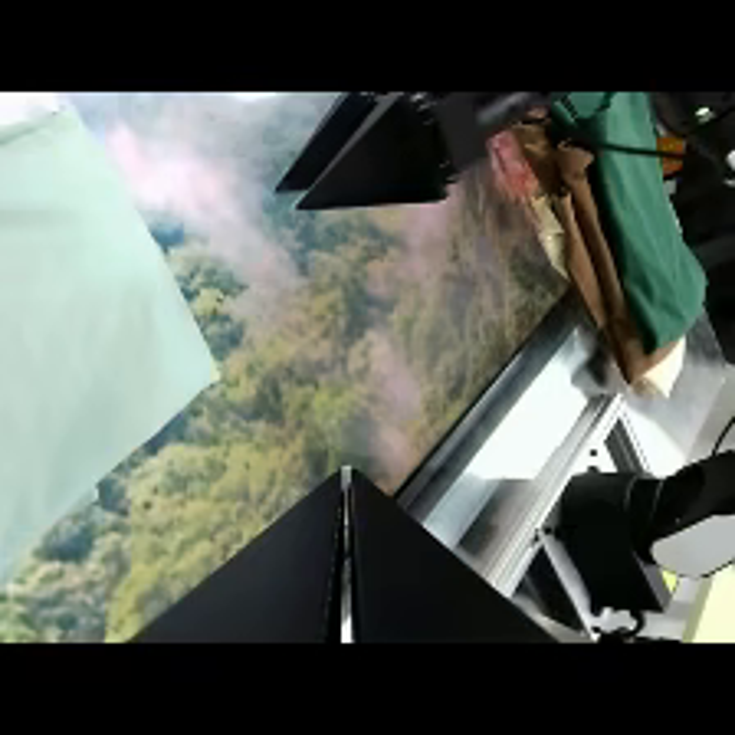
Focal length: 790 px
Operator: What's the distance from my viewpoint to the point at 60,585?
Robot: Approximately 46.8 cm
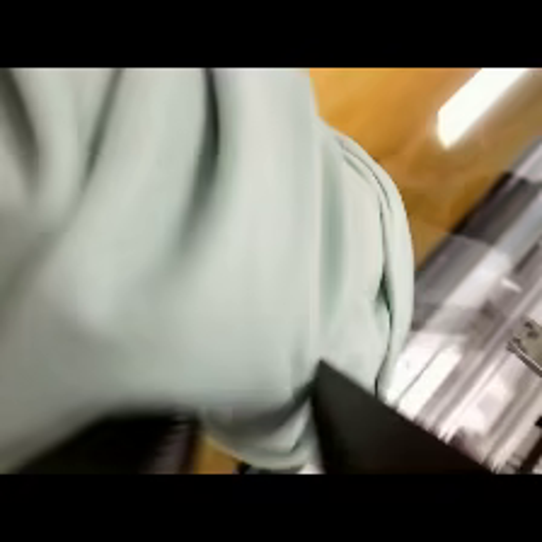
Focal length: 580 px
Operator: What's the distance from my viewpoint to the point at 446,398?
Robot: Approximately 52.4 cm
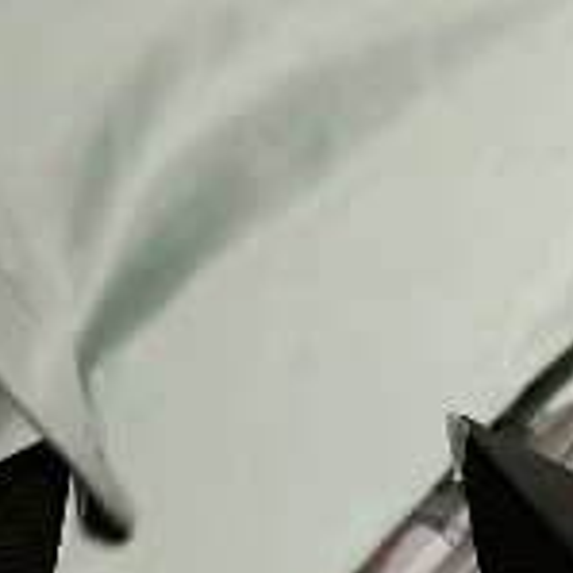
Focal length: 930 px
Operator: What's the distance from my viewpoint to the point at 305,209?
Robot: Approximately 26.8 cm
